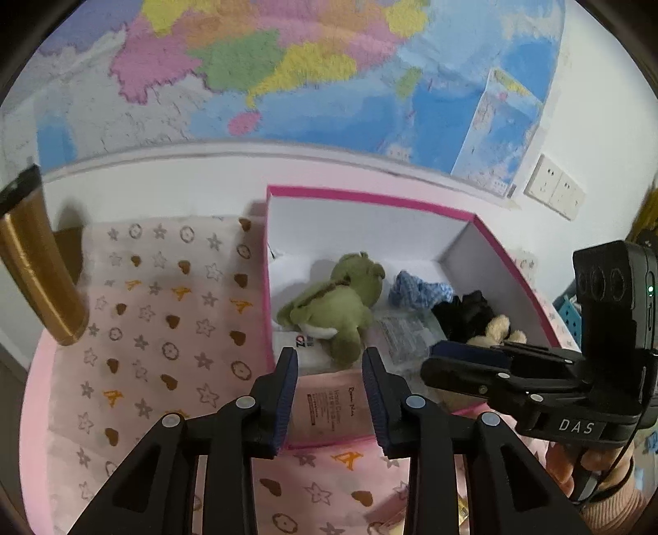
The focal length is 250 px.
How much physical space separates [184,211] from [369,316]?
10.50 inches

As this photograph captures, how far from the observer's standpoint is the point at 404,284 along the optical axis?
0.279 meters

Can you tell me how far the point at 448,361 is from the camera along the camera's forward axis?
125mm

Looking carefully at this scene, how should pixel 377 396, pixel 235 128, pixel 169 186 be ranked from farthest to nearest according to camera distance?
pixel 169 186, pixel 235 128, pixel 377 396

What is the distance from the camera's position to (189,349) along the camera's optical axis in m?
0.222

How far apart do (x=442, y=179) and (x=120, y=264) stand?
0.462 m

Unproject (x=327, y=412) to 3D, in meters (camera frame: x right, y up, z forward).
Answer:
(-0.002, -0.103, 0.188)

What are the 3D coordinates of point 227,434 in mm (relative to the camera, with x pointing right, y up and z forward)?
(-31, -44, 61)

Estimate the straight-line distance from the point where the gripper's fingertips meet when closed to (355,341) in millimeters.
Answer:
88

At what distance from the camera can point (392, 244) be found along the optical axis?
34.1 centimetres

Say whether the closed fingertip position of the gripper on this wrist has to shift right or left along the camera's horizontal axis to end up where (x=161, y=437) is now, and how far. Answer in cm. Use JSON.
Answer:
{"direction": "left", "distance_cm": 5.1}

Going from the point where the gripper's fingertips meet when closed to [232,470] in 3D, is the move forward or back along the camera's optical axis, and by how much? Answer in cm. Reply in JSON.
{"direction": "back", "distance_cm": 8.2}

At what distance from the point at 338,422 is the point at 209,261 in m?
0.231

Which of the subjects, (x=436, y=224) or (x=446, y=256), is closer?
(x=436, y=224)

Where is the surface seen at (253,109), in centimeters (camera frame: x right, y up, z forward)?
(-8.2, 18.8, 21.2)

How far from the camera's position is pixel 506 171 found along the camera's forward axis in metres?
0.297

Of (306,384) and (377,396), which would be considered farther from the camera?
(306,384)

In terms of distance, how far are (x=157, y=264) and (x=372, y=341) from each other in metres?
0.277

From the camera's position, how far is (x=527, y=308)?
0.235 m

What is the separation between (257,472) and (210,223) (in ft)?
0.900

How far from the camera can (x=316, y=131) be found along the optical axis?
24.3cm

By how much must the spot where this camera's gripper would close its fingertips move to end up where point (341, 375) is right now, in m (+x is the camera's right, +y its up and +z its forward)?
(0.010, -0.043, 0.078)

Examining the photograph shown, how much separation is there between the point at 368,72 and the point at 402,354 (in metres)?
0.295

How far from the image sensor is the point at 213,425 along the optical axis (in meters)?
0.067

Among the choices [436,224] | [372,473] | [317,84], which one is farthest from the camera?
[436,224]

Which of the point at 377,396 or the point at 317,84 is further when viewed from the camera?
the point at 317,84

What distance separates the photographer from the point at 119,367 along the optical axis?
0.597 ft
